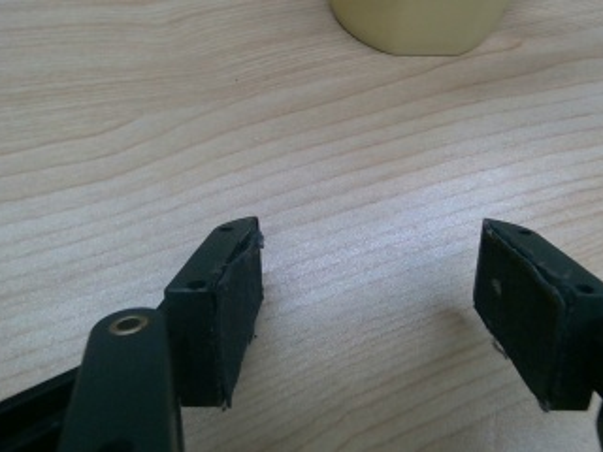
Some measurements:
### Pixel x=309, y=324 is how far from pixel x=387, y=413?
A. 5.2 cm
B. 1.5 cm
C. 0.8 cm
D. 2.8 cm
D. 2.8 cm

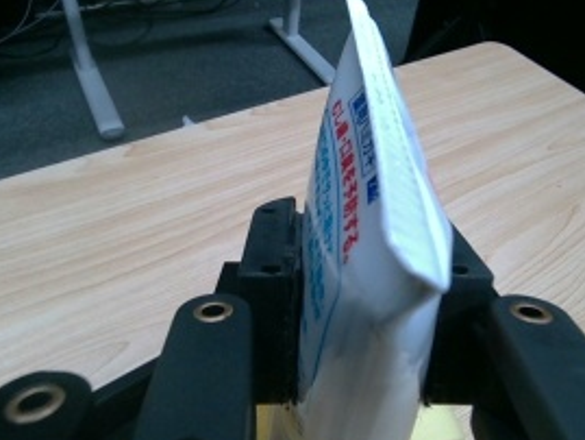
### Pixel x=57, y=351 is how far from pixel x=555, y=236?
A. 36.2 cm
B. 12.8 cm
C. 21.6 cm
A. 36.2 cm

